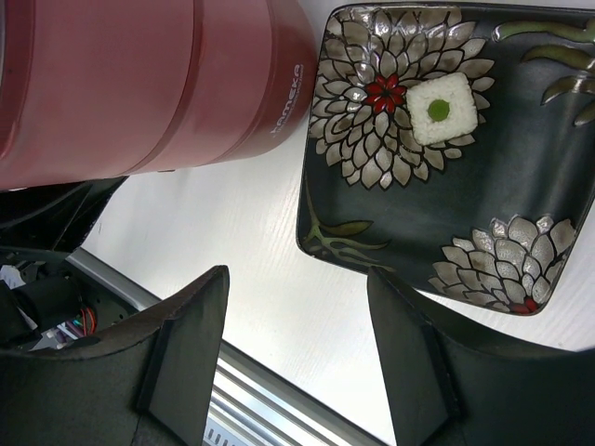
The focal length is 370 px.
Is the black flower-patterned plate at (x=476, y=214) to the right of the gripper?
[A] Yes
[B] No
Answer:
A
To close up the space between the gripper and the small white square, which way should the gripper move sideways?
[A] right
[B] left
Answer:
A
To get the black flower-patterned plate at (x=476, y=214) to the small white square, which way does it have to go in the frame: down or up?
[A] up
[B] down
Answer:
A
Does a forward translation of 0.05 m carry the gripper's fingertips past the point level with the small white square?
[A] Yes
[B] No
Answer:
B
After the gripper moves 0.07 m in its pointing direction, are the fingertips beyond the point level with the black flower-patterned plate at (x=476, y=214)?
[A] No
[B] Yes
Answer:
A
